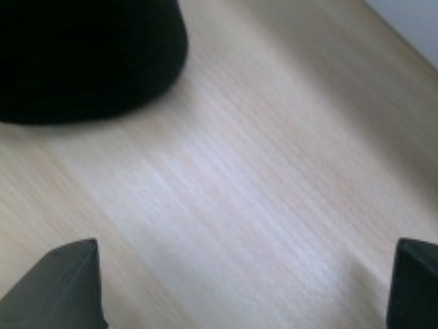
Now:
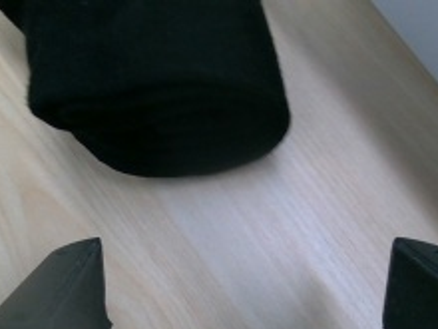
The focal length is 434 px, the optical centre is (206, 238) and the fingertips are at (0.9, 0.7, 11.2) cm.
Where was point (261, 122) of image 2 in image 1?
[156, 43]
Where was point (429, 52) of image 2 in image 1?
out of view
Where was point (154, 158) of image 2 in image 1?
[34, 99]
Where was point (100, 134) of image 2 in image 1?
out of view
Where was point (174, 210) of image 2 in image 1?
[71, 165]
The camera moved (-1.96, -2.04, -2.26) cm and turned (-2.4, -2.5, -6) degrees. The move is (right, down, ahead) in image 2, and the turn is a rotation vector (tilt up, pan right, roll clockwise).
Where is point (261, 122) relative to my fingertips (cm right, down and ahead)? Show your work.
Match in image 1: (156, 43)
Lens distortion: small
With the camera's turn undone = (156, 43) rotated by (2.4, 2.5, 6) degrees = (196, 18)
Shift in y = 18 - 122 = -104 px
Pixels from centre = 18 - 238 = -220 px
Depth = (focal length · move down - pixels from centre · move ahead) / shift = (434 · (-2.04) - (-220) · (-2.26)) / (-104) = (-885.36 - 497.2) / (-104) = -1382.56 / (-104) = 13.3 cm
Right of the camera = (x - centre x) · depth / focal length = (261 - 206) · 13.3 / 434 = 1.7 cm
Down from the camera = (y - centre y) · depth / focal length = (122 - 238) · 13.3 / 434 = -3.6 cm
From the fingertips = (right, down, depth) - fingertips = (1.7, -3.6, 13.3) - (0.9, 0.7, 11.2) = (0.8, -4.3, 2.1) cm
Between the fingers? no
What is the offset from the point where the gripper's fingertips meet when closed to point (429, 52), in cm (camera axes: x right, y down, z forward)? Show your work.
Match in image 1: out of view, so can't triangulate
Estimated depth ≈ 14.4 cm
Right of the camera = (x - centre x) · depth / focal length = (429 - 206) · 14.4 / 434 = 7.4 cm
Down from the camera = (y - centre y) · depth / focal length = (52 - 238) · 14.4 / 434 = -6.2 cm
From the fingertips = (right, down, depth) - fingertips = (7.4, -6.2, 14.4) - (0.9, 0.7, 11.2) = (6.5, -6.9, 3.2) cm
Between the fingers? no
